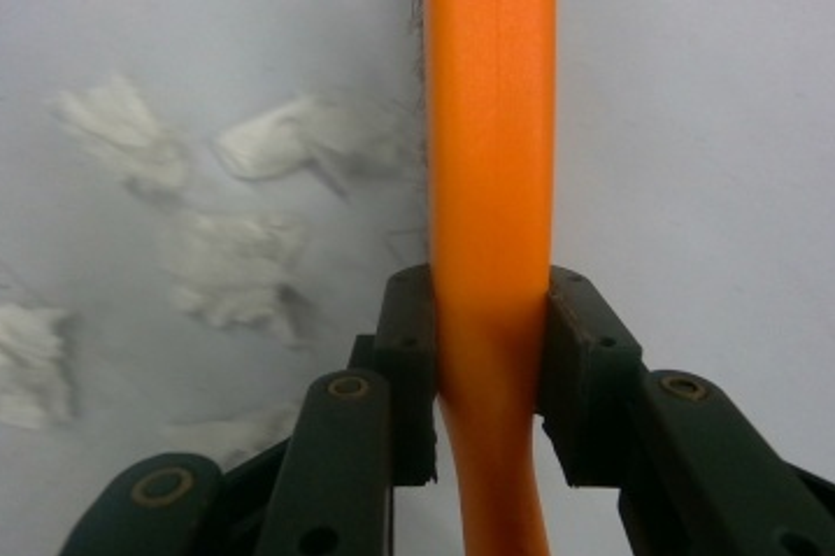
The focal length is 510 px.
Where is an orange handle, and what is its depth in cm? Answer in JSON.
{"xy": [489, 36], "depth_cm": 8.2}
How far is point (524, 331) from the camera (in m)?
0.093
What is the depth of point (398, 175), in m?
0.161
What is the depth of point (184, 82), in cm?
15.3
